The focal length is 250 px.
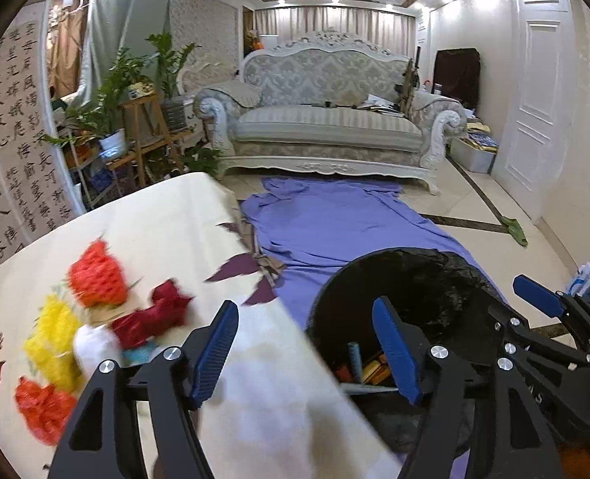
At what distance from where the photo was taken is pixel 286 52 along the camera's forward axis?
172.1 cm

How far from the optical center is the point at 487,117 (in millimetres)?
1850

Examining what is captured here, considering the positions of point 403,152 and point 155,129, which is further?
point 403,152

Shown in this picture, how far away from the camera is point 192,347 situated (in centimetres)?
7.9

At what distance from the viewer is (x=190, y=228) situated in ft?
0.85

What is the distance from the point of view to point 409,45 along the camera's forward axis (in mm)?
3602

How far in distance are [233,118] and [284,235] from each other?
2.994 feet

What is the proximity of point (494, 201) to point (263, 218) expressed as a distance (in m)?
1.86

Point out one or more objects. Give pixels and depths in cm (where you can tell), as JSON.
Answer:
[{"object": "yellow net", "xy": [51, 343]}, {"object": "white wad", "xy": [93, 347]}, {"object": "table", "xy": [161, 221], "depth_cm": 27.5}, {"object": "bin", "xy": [453, 278], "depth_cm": 29.8}]

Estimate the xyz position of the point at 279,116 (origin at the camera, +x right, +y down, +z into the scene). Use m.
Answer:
(-0.107, -0.792, 1.436)

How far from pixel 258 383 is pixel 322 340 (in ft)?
0.43

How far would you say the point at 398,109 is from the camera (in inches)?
61.83

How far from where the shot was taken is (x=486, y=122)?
6.206 feet

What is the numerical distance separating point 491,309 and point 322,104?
77.13 inches

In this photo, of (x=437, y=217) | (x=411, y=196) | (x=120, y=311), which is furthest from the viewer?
(x=411, y=196)

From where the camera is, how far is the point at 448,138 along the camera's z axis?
4.405 ft

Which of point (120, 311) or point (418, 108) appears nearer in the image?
point (120, 311)

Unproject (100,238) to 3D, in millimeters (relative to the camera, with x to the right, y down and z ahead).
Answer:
(-267, -3, 258)
